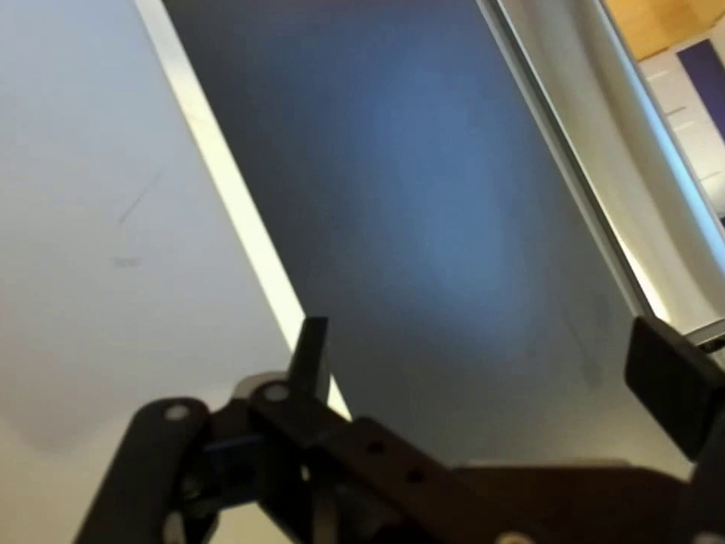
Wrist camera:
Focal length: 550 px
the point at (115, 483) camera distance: 9 centimetres
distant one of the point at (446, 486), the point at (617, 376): the point at (617, 376)
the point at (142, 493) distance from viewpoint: 9 centimetres
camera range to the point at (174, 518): 9 centimetres
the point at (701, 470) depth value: 9 centimetres
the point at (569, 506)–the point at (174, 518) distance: 6 centimetres
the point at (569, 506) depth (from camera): 9 centimetres
